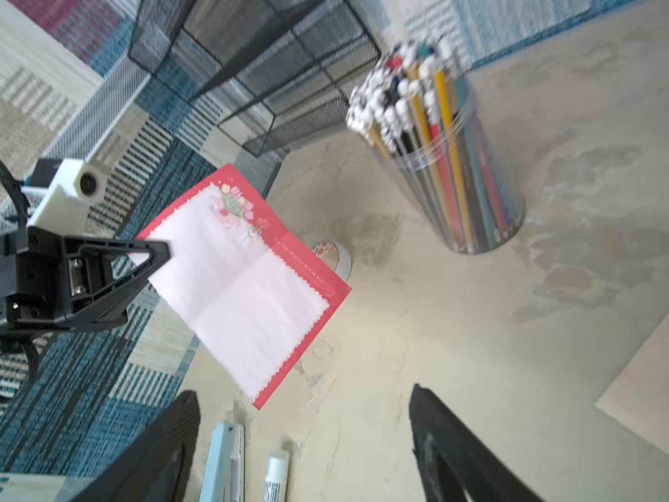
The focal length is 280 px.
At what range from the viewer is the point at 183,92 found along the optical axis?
634 millimetres

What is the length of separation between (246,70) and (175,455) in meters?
0.705

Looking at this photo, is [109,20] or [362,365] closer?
[362,365]

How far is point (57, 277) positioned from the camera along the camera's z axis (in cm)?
19.4

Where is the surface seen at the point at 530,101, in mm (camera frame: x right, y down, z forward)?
(226, -164, 355)

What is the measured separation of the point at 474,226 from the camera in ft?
0.920

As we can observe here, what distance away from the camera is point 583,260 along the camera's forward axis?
0.255 metres

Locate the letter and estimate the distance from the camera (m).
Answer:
(247, 283), 0.248 m

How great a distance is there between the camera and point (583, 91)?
321 millimetres

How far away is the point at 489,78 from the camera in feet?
1.356

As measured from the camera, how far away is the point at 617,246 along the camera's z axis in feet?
0.805

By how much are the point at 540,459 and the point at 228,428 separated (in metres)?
0.350

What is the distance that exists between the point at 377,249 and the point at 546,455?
0.808ft

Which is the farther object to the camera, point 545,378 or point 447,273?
point 447,273

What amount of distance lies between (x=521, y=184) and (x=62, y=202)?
1.436 feet

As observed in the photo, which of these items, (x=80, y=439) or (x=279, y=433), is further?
(x=80, y=439)

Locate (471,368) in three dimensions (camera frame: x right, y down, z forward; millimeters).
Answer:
(119, 98, 267)

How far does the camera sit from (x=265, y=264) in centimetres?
25.9
